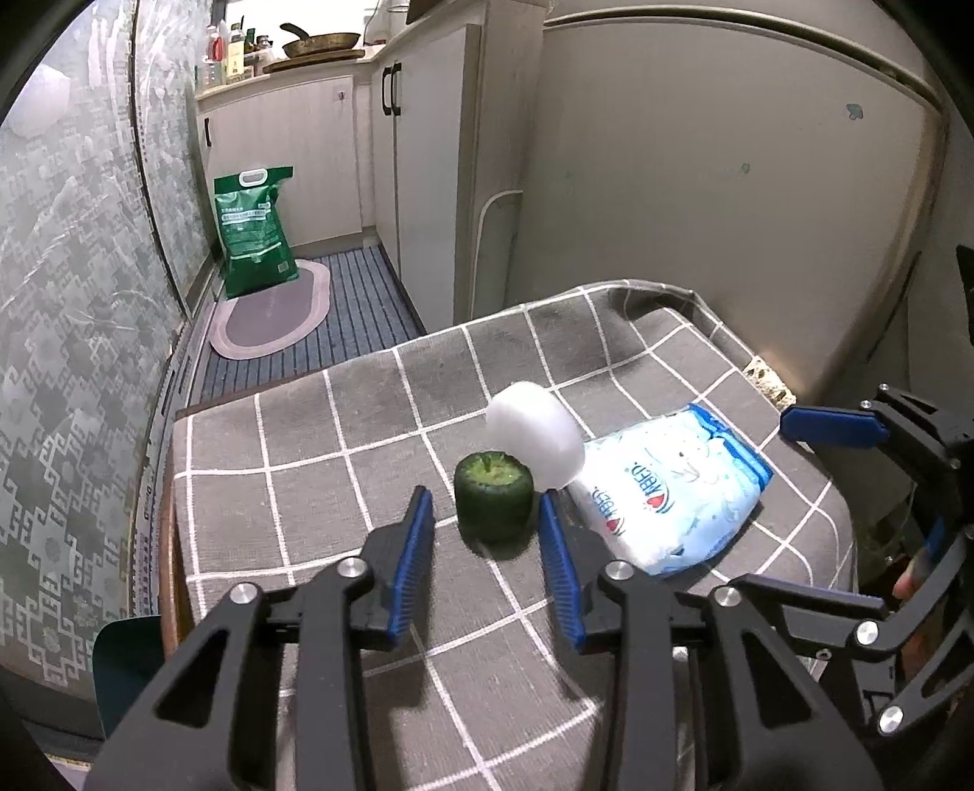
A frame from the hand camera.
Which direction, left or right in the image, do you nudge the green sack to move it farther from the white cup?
Left.
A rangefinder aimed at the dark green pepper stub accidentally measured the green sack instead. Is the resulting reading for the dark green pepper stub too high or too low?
Too high.
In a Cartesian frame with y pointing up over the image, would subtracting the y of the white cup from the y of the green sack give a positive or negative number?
Positive.
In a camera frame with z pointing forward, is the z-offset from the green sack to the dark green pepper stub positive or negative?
Negative.
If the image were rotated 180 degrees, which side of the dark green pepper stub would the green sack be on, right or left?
Right.
